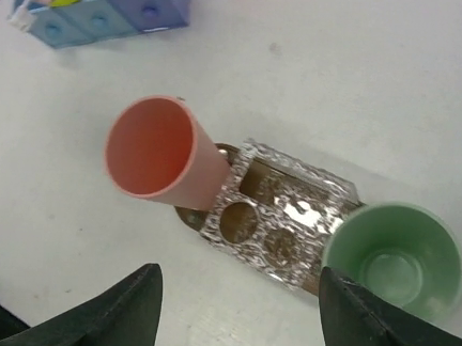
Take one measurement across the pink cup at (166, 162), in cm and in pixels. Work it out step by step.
Actual size ≈ 8.3 cm
Opposite edges: (159, 201), (179, 101)
Size in pixels = √((179 - 159)² + (201 - 101)²) = 102 px
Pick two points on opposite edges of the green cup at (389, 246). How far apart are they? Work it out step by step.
Actual size ≈ 8.2 cm
Opposite edges: (344, 221), (461, 286)
Size in pixels = √((461 - 344)² + (286 - 221)²) = 134 px
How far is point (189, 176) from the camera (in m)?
0.335
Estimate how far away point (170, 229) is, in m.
0.497
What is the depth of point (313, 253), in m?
0.332
